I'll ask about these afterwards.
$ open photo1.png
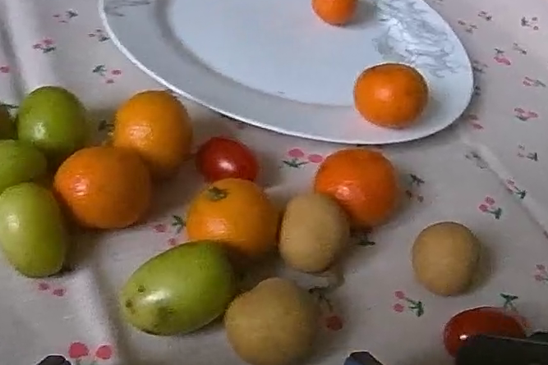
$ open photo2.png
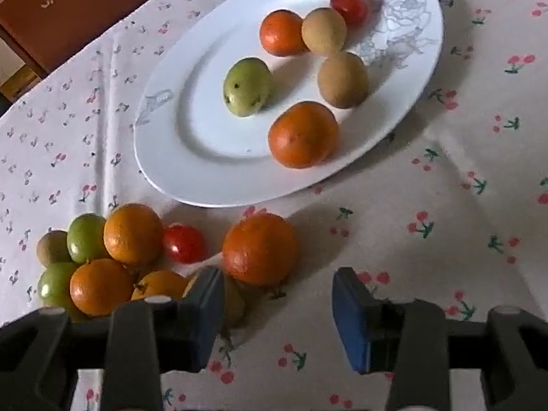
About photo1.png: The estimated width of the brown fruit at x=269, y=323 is 2.9cm.
